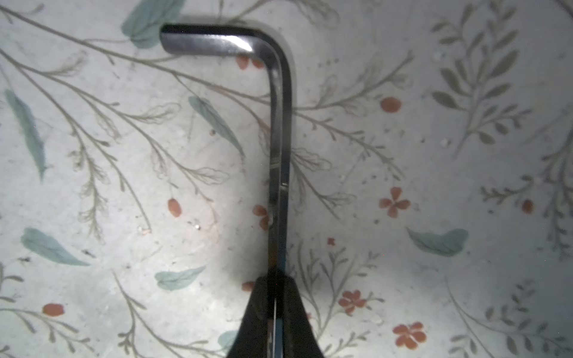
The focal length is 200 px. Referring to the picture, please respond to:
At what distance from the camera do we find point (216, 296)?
0.10 m

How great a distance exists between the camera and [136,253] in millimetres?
94

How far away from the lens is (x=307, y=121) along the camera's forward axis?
3.19 inches

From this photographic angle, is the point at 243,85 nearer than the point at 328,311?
Yes

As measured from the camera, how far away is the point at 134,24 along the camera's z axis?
2.94 inches

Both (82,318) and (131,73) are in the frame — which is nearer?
(131,73)

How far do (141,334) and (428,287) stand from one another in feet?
0.48

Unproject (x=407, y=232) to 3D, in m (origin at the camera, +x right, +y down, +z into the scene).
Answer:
(0.059, 0.024, 0.090)

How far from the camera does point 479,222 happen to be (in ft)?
0.29

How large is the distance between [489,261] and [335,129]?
93 millimetres

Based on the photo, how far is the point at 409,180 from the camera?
85 mm

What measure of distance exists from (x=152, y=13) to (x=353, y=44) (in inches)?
2.95

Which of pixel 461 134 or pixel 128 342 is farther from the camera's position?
pixel 128 342

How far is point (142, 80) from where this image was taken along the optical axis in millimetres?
79

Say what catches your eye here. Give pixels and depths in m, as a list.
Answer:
- black L-shaped hex key [280,155]: 0.083 m

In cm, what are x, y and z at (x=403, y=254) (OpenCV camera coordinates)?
(5.9, 3.4, 9.2)

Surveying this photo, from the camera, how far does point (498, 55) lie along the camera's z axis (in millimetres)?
75

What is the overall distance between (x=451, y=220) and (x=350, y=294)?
0.182ft
